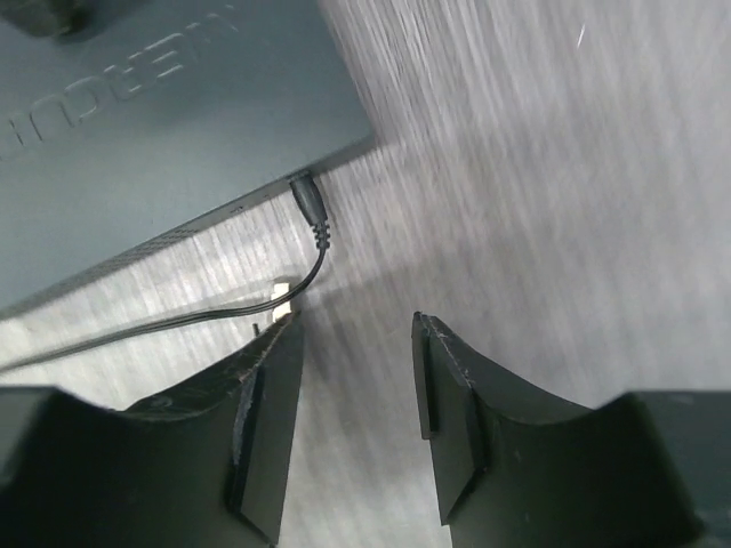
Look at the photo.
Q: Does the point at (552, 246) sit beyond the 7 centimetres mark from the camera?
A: Yep
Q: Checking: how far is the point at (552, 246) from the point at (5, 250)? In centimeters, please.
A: 19.0
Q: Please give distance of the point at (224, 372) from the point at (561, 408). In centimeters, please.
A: 6.5
